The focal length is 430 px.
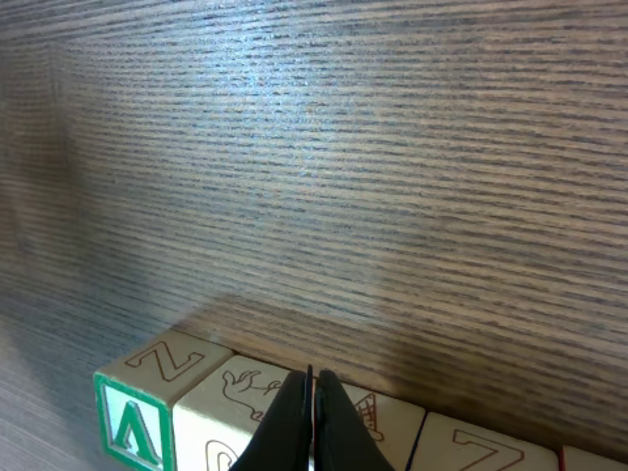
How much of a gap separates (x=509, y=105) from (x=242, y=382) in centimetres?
9.8

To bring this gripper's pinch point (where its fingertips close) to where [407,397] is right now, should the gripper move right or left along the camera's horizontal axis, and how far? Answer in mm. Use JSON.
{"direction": "right", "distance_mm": 25}

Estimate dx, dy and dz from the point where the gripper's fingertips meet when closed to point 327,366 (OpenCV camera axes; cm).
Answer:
(0.4, 0.3, 2.7)

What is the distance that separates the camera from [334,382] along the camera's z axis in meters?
0.084

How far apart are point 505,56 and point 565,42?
0.035ft

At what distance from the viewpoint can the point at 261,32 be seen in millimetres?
107

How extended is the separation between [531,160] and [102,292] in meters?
0.148

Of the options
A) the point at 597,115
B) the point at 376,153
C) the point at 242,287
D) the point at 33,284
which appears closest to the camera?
the point at 597,115

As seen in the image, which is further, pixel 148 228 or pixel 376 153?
pixel 148 228

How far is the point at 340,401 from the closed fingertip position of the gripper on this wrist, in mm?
20

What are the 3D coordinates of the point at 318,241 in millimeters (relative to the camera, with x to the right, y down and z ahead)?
(1, 2, 113)

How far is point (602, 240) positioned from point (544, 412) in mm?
42

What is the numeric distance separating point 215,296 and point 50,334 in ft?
0.323

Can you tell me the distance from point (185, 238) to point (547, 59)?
10.7 cm

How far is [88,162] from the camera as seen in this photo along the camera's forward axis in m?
0.146

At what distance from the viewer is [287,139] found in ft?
0.362

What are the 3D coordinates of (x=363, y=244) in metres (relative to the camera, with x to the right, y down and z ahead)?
(0.012, 0.002, 0.108)

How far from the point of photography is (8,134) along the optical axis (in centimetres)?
16.2

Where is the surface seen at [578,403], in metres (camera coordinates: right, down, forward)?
(0.059, 0.038, 0.094)

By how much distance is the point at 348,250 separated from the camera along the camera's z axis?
0.361 ft

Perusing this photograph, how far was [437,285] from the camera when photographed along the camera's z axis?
0.334 feet

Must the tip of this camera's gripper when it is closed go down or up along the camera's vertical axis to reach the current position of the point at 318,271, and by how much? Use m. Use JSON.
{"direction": "up", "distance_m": 0.025}

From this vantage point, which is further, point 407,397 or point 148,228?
point 148,228

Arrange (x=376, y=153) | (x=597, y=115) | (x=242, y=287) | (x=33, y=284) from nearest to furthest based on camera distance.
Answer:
(x=597, y=115) → (x=376, y=153) → (x=242, y=287) → (x=33, y=284)

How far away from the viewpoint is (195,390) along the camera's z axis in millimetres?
116

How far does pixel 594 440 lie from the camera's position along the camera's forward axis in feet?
0.310

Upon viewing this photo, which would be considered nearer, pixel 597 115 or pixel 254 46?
pixel 597 115
